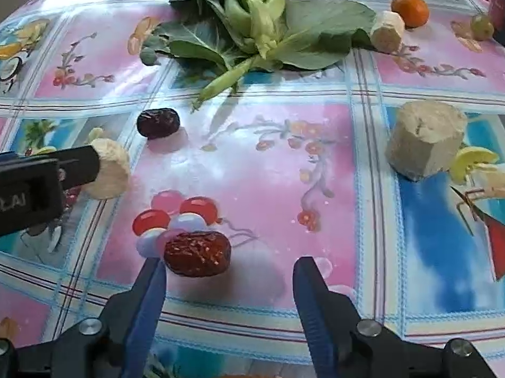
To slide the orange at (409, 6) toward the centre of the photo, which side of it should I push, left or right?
Right
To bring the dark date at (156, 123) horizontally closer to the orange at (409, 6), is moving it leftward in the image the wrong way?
Yes
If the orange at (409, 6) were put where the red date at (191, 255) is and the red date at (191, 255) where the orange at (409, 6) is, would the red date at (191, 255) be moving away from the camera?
Yes
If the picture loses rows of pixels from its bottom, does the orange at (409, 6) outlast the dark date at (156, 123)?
Yes
